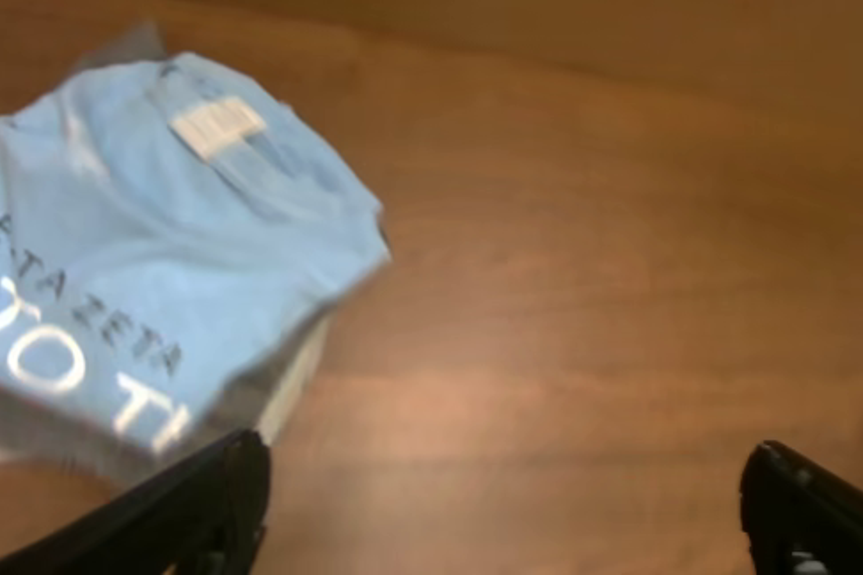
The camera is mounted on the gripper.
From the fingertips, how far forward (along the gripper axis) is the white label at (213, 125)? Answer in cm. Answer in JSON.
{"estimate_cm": 25.9}
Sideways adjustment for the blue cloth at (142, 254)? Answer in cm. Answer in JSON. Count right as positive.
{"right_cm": -19.8}
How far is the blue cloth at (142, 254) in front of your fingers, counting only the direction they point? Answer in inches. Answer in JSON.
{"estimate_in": 8.1}
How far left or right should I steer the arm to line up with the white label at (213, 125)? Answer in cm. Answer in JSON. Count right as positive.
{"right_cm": -17.0}
